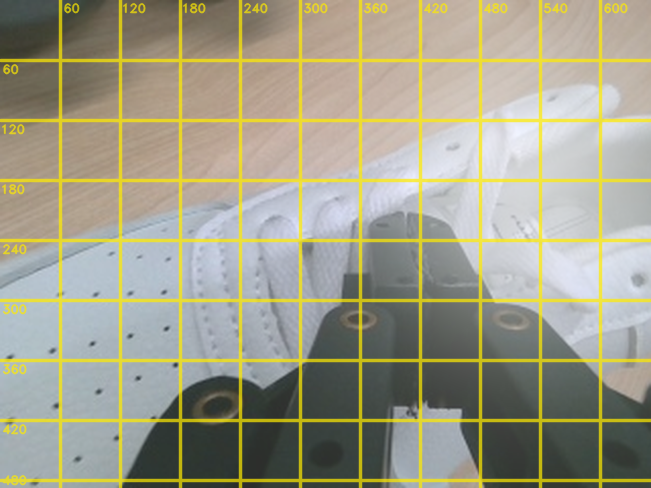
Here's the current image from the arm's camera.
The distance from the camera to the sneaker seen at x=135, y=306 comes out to 0.148 m.
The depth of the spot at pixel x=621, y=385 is 0.212 m.
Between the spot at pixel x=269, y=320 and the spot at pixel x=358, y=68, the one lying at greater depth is the spot at pixel x=358, y=68.
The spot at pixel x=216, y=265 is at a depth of 0.145 m.
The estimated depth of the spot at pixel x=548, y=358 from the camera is 0.061 m.
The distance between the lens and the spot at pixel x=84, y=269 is 0.148 m.
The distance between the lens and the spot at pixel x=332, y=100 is 0.220 m.
